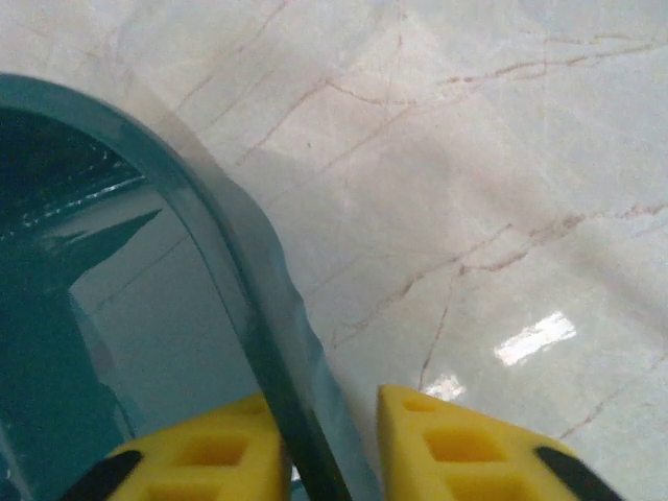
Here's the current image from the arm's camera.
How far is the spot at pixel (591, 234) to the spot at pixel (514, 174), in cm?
2.8 centimetres.

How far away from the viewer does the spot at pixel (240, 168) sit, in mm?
131 millimetres.

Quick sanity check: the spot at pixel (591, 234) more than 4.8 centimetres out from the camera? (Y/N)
Y.

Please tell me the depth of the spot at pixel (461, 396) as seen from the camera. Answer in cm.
13.1 centimetres.

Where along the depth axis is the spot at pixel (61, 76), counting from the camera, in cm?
13.6 centimetres.

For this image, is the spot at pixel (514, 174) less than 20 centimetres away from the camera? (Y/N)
Y.

